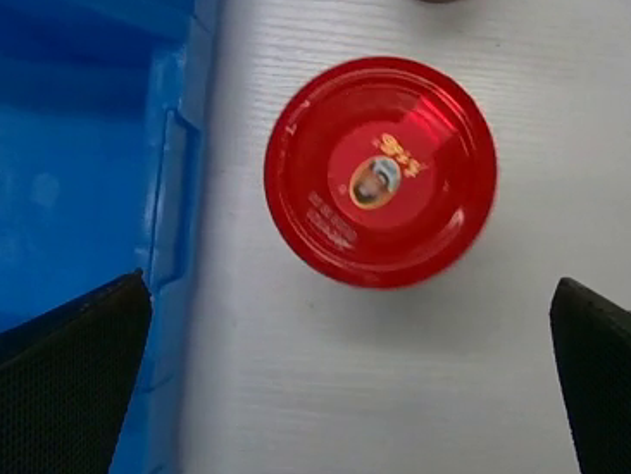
Compared to 5.1 inches, is the binned red-lidded jar located at (381, 166) wider?
Answer: No
Can you tell how far the binned red-lidded jar located at (381, 166) is from the camera?
Answer: Around 7 inches.
